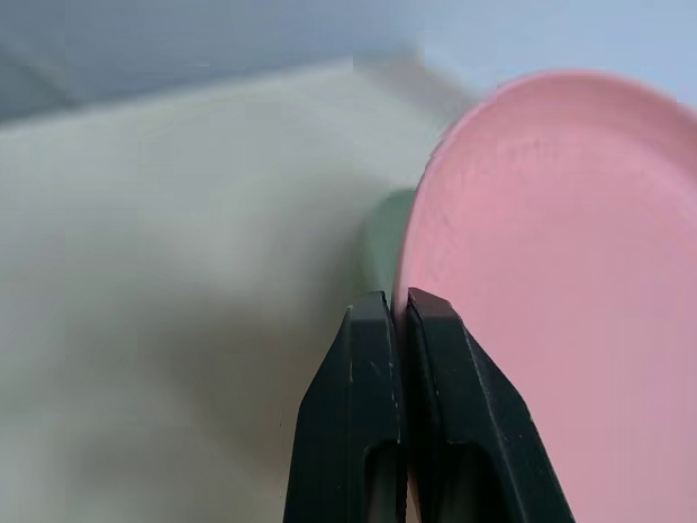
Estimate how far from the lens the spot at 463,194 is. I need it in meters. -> About 0.13m
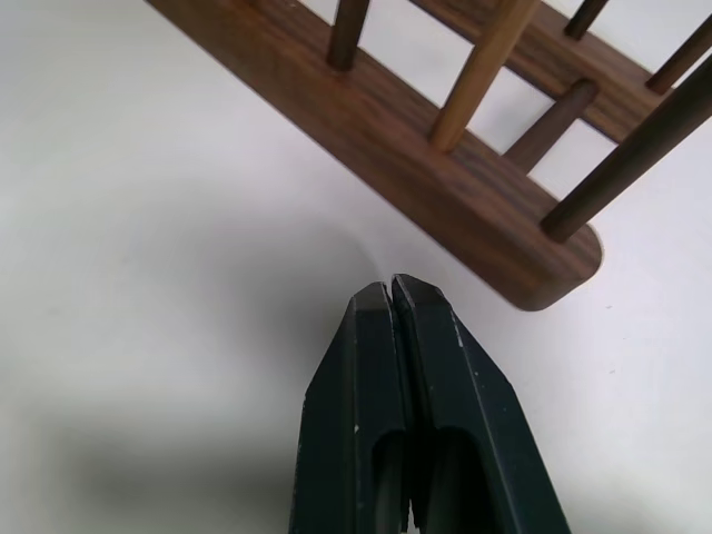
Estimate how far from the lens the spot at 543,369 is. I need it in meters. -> About 0.11m
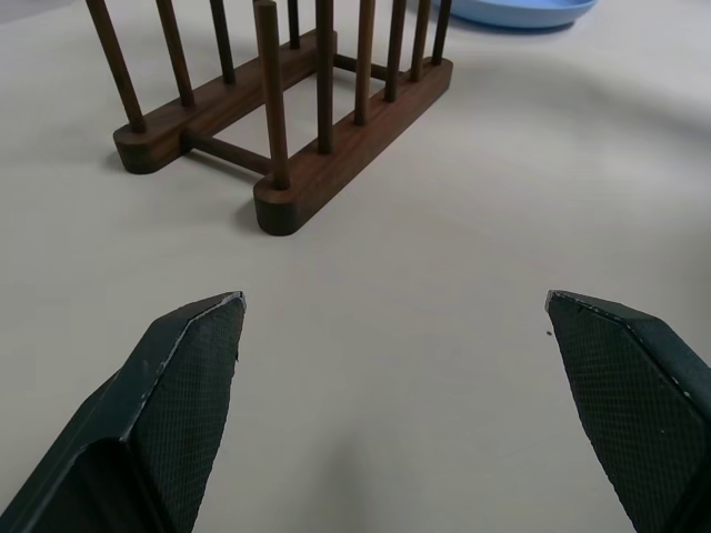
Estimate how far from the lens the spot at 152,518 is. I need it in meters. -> About 0.06m
